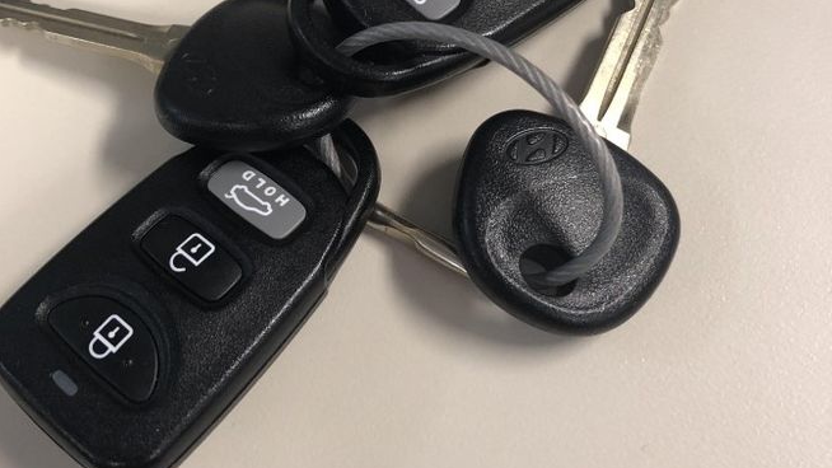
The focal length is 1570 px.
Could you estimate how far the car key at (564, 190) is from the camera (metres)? 0.254 m.
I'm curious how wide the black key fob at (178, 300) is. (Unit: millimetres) 35 mm.
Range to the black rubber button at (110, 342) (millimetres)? 240 mm.
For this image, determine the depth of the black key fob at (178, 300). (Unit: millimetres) 244 mm.
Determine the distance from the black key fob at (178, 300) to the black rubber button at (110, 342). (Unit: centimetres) 1.2 cm.
